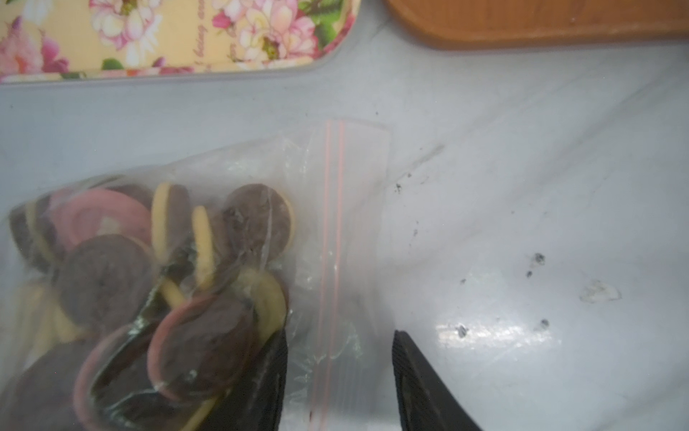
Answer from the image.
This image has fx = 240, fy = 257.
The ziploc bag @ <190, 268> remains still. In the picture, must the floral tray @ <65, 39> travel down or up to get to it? down
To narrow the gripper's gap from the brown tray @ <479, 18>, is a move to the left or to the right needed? right
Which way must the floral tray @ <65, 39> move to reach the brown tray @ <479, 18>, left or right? right
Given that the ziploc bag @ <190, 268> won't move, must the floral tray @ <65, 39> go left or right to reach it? right
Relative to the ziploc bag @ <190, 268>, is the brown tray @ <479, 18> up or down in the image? up
